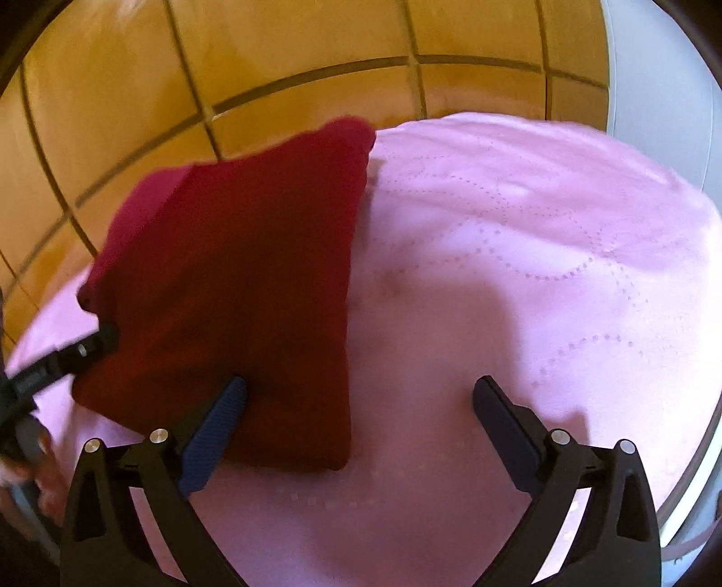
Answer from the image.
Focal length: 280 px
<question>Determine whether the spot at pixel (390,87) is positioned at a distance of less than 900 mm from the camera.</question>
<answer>yes</answer>
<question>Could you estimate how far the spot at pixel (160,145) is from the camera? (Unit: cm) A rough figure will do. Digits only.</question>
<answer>34</answer>
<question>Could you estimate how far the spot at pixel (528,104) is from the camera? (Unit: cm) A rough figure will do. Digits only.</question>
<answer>46</answer>
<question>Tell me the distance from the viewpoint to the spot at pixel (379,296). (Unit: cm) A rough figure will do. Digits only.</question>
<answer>17</answer>
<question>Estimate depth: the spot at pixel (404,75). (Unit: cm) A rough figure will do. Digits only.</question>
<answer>38</answer>
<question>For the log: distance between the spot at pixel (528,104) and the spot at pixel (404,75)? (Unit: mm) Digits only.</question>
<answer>348</answer>
